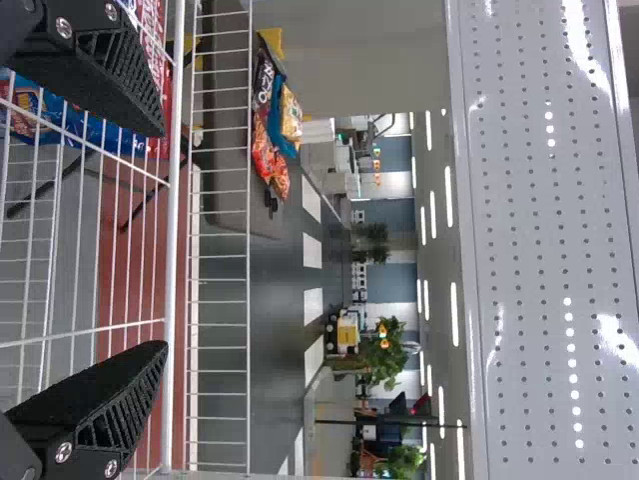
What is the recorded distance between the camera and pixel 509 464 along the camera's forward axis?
1.308ft

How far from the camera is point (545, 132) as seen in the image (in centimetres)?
43.0

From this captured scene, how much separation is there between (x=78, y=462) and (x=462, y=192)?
1.354 feet

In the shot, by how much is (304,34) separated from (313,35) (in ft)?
0.127

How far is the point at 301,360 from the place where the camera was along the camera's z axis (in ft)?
17.859

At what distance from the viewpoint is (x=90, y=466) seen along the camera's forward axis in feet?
0.342

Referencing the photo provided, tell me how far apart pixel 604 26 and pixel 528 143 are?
15.7 centimetres

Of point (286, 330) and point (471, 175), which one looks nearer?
point (471, 175)

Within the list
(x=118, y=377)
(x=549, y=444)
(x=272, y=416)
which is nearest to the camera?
(x=118, y=377)

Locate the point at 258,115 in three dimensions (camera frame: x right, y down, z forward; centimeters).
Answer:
(-22.7, -42.2, 135.6)

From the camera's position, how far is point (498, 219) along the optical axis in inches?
16.81

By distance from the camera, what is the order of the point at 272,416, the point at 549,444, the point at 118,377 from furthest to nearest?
the point at 272,416 → the point at 549,444 → the point at 118,377

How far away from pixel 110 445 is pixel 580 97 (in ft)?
1.689

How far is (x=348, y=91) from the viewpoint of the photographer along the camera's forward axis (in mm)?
1965

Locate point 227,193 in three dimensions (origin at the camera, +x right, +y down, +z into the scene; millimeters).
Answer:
(-278, -127, 1130)

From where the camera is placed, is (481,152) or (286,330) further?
(286,330)

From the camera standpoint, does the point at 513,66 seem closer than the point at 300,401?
Yes

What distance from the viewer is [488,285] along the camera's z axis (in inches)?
16.58

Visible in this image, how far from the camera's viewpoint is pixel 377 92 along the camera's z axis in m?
1.976

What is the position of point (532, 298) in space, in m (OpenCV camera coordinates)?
(0.221, 0.064, 0.414)

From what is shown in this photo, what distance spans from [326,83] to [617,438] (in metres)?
1.800

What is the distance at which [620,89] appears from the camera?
42.5cm

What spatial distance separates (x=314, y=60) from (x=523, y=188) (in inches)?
59.43
